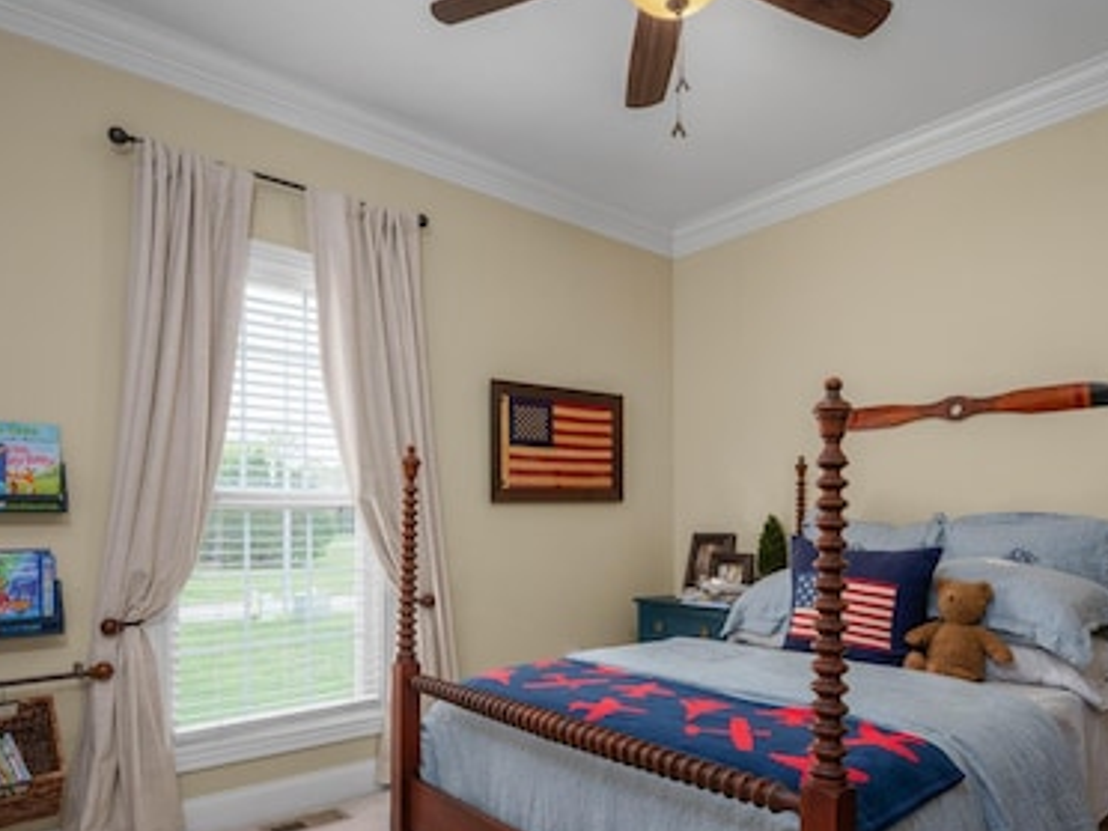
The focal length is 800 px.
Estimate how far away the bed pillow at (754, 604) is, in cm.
310.7
